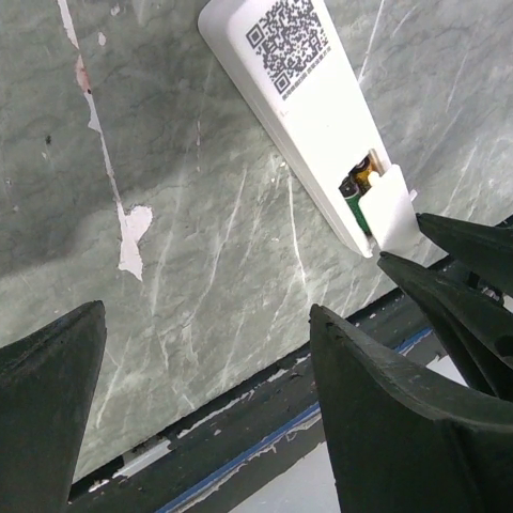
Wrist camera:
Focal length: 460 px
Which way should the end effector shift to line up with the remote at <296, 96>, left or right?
Right
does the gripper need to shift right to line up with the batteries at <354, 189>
Yes
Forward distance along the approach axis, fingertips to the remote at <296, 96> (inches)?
2.6in
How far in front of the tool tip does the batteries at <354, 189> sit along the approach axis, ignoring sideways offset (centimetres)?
7.6cm
